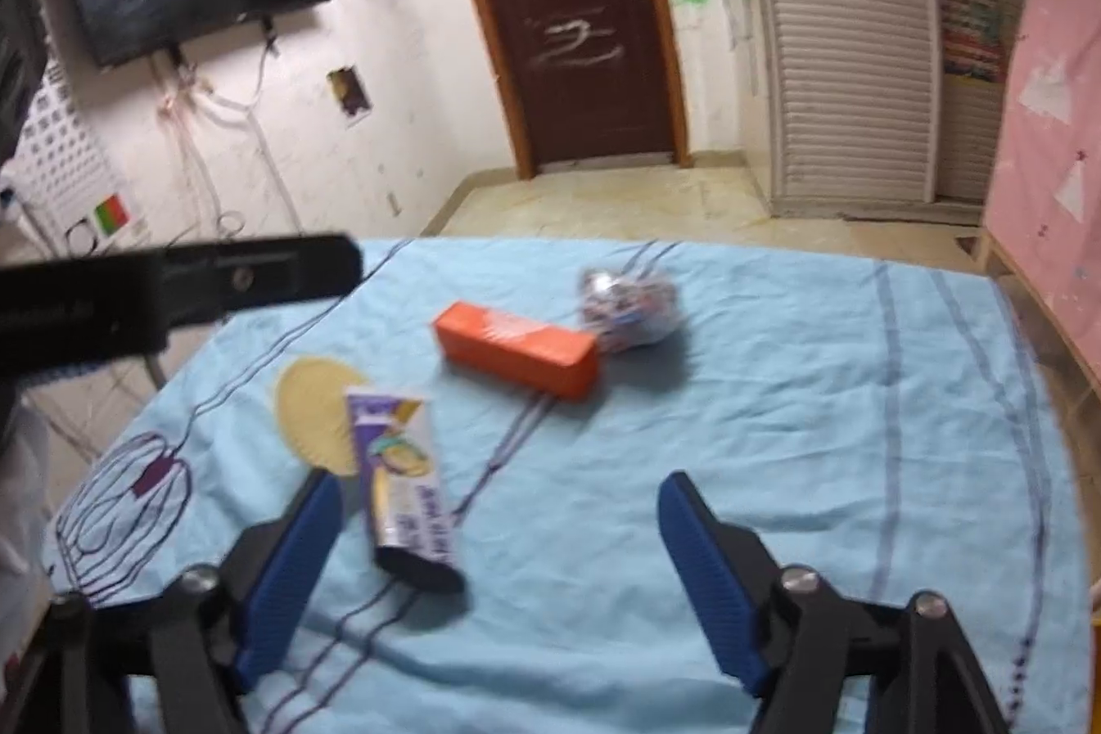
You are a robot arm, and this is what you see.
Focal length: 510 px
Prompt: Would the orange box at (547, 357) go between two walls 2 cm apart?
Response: No.

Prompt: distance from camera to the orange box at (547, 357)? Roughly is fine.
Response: About 0.23 m.

